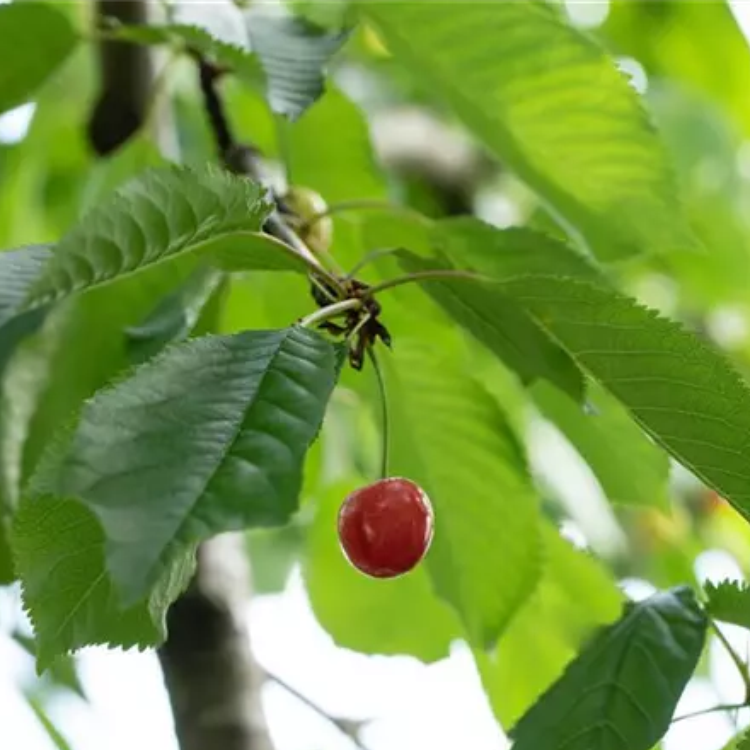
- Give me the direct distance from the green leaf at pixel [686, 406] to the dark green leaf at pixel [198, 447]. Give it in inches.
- approx. 4.2 in
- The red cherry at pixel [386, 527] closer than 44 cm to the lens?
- no
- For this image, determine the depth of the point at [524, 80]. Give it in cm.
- approx. 62.6 cm
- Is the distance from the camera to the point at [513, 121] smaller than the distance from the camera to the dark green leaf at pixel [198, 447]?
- no
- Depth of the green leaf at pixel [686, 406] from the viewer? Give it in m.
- approx. 0.492 m
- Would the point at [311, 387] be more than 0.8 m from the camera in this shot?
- no
